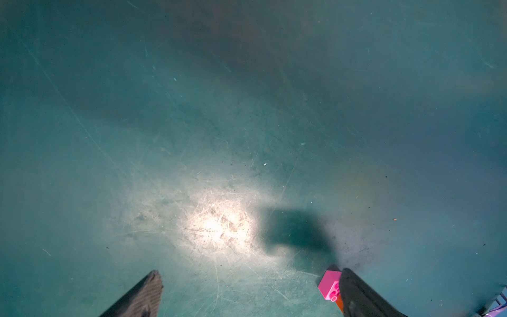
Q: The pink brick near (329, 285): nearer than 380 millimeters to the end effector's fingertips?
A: Yes.
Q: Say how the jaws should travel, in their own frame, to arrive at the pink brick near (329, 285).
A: 113 millimeters right, then 176 millimeters down, then 92 millimeters forward.
